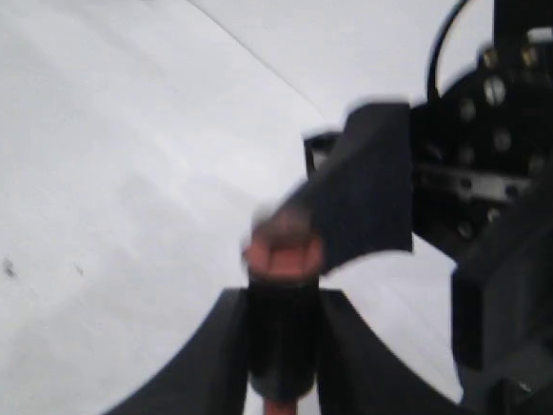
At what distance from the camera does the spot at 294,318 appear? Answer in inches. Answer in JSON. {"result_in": 4.1}
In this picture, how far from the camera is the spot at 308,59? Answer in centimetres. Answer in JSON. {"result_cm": 71.7}
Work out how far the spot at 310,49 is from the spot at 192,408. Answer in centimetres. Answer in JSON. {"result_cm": 70.1}
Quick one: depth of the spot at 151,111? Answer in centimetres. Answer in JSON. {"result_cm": 48.5}
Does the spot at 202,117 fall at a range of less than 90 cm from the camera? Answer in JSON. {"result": true}
